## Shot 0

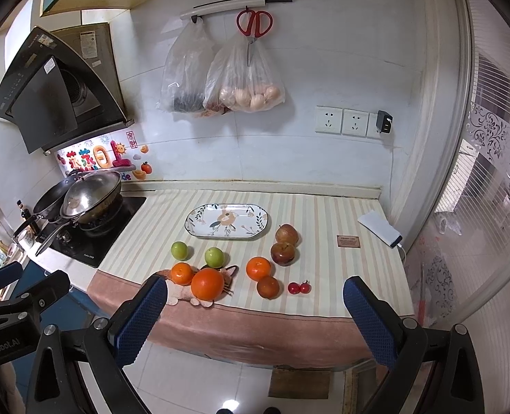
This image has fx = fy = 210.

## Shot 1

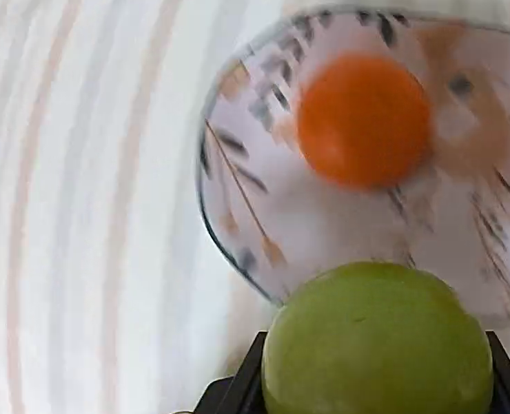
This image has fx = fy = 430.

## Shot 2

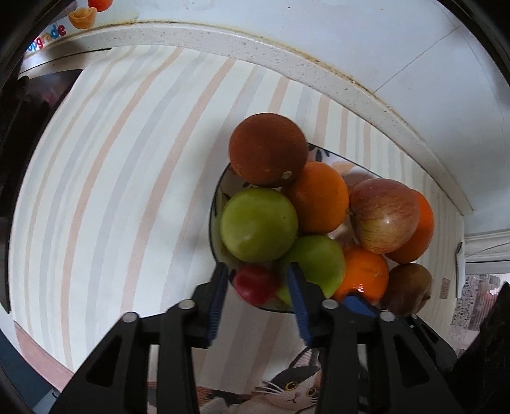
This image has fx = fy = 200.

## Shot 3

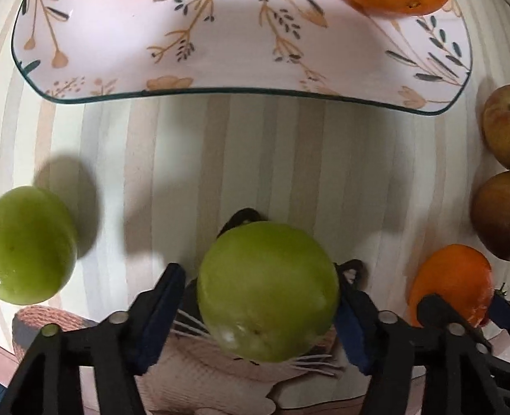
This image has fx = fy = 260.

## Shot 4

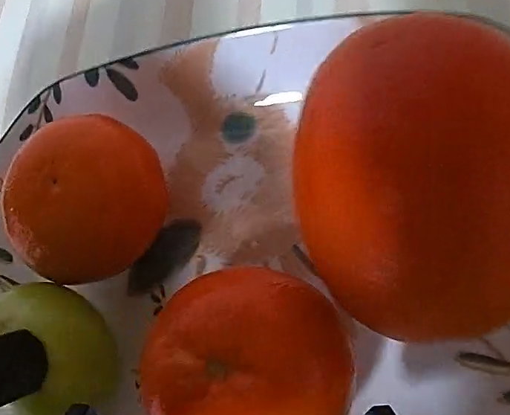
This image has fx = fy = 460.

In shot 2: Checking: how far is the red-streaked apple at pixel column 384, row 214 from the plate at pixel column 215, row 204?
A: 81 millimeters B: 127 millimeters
B
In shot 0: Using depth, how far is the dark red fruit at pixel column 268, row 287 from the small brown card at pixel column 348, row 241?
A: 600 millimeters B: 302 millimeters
B
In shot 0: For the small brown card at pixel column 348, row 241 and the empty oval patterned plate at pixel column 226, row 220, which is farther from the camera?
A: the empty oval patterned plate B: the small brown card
A
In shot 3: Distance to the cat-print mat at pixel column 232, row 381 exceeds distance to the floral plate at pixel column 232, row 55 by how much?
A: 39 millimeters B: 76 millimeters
A
